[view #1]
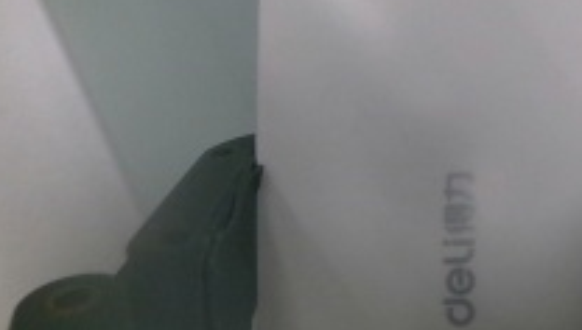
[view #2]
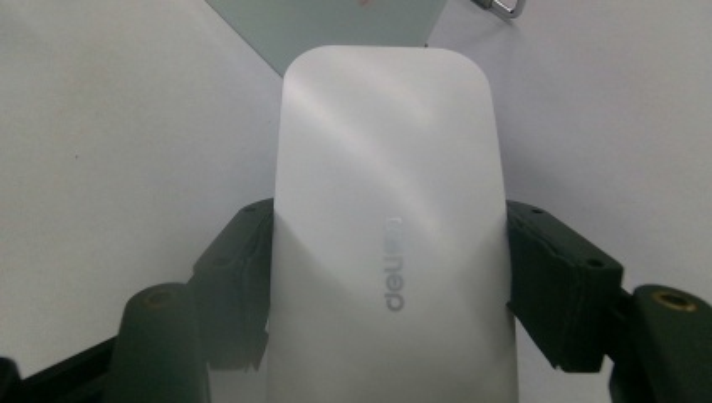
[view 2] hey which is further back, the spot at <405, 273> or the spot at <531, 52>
the spot at <531, 52>
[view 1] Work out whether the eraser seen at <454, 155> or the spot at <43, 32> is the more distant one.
the spot at <43, 32>
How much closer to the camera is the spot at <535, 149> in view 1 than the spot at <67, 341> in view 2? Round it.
6 cm
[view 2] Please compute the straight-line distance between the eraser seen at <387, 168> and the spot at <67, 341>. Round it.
14 cm
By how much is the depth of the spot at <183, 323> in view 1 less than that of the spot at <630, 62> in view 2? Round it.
15 cm
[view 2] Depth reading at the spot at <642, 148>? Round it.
20 cm
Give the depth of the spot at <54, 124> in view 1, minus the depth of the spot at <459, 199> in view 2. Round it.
10 cm
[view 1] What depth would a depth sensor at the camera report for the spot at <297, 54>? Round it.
9 cm
